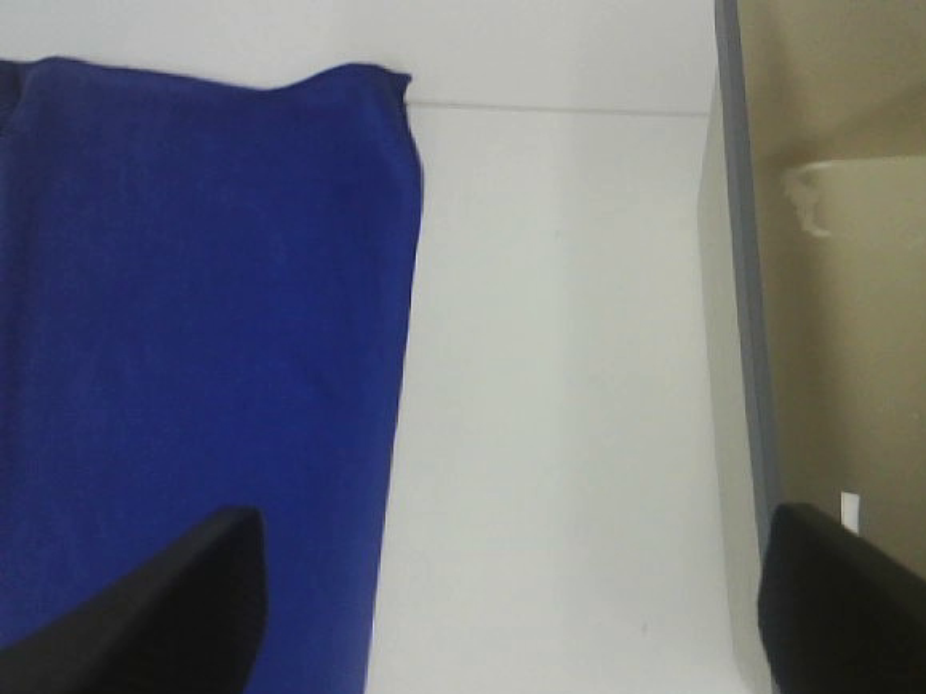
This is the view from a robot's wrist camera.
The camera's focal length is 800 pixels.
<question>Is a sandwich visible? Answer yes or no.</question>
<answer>No.</answer>
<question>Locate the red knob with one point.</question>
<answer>No red knob visible.</answer>
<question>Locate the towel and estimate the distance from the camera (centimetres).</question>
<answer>column 194, row 354, 49.9 cm</answer>
